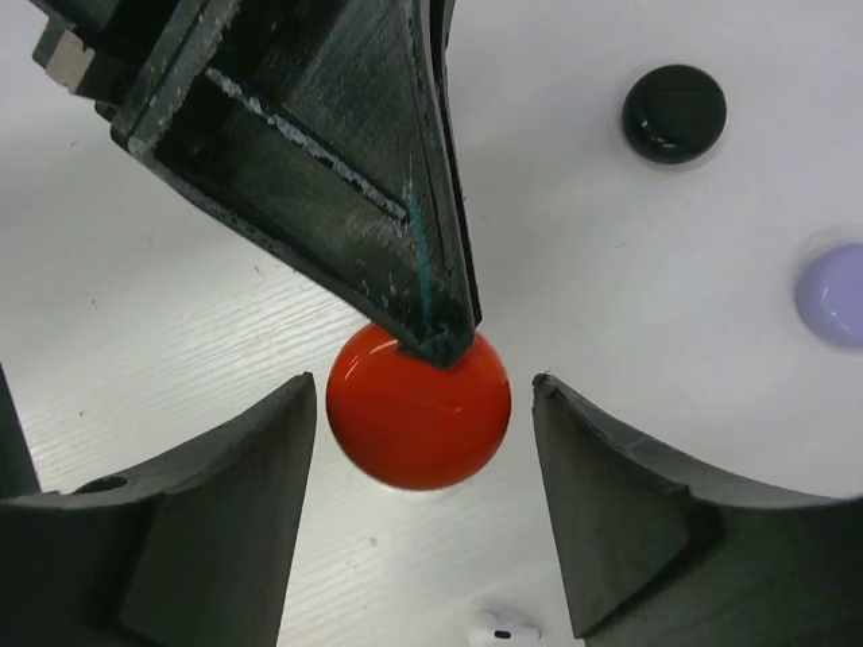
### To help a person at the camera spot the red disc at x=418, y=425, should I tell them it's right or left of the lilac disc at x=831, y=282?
left

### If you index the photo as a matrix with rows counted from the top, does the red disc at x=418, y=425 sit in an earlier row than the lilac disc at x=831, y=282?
no

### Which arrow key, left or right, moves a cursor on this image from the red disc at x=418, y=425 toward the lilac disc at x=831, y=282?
right

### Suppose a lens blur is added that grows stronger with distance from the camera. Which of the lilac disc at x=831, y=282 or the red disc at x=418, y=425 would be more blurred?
the lilac disc

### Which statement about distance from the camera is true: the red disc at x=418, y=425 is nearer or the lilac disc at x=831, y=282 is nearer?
the red disc is nearer

